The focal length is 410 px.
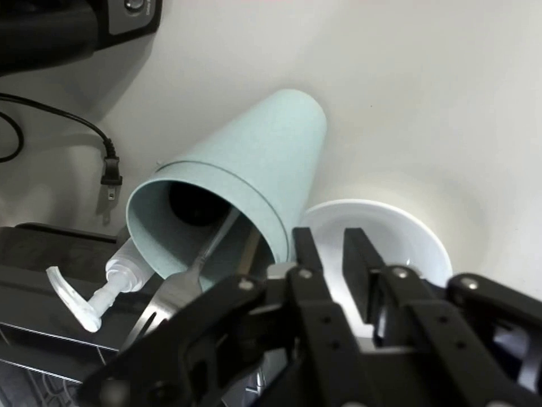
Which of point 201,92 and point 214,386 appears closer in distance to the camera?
point 214,386

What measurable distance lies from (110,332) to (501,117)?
29.6cm

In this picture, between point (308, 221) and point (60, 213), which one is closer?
point (308, 221)

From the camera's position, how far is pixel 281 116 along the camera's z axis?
0.229 m

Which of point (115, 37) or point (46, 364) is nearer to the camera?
point (115, 37)

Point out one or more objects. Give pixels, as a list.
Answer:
- inner cup (227,182)
- outer cup (278,135)
- fork (182,288)

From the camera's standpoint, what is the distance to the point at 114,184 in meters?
0.379

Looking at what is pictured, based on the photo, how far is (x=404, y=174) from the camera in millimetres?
315

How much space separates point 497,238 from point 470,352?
264mm

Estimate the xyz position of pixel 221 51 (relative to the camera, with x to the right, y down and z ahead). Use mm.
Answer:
(-37, -112, 306)

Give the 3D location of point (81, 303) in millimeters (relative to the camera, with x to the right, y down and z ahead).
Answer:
(-102, 54, 219)

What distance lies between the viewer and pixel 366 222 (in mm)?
326

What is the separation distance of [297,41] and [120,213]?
24.2 cm

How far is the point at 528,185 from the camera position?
0.293 metres

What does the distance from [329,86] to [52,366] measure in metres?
0.298

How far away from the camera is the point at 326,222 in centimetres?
33.5

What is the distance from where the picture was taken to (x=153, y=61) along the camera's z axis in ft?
1.062

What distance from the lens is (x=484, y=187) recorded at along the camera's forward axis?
303mm
